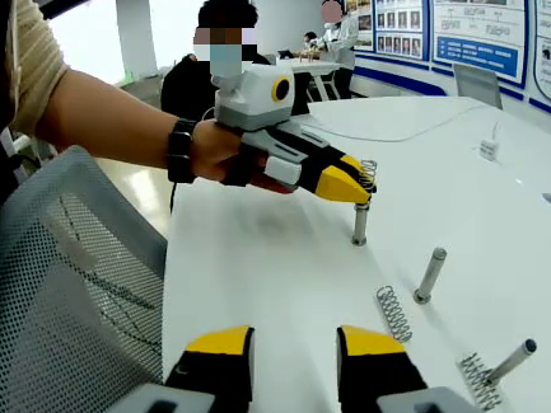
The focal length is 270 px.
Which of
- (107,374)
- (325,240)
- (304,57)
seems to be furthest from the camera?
(304,57)

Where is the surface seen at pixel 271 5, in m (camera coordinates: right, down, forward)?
(-0.133, -3.317, 3.536)

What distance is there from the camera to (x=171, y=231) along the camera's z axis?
331 mm

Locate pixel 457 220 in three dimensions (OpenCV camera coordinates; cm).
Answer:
(22.8, 1.9, 28.2)

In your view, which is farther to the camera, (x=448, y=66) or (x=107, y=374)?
(x=448, y=66)

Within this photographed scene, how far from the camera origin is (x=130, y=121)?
26.7 cm

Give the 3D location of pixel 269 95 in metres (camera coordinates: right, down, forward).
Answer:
(-0.007, -0.105, 0.241)

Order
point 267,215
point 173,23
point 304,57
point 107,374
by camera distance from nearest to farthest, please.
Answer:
point 107,374, point 267,215, point 304,57, point 173,23

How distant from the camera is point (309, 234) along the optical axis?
0.30 m

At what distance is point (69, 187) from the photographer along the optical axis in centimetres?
21.7

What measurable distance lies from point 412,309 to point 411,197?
7.27 inches

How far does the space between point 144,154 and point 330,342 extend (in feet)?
0.92

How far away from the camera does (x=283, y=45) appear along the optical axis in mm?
3929

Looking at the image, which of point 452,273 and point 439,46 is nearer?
point 452,273

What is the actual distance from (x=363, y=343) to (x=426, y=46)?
3182mm

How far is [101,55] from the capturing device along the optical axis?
3124 millimetres

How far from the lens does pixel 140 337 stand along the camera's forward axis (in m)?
0.23

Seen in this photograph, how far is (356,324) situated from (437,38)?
9.893 feet

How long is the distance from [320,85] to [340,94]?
386mm

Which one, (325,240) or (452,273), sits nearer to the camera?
(452,273)

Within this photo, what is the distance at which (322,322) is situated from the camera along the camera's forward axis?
205 millimetres

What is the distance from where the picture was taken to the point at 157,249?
0.31 m

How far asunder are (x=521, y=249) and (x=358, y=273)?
0.22 m
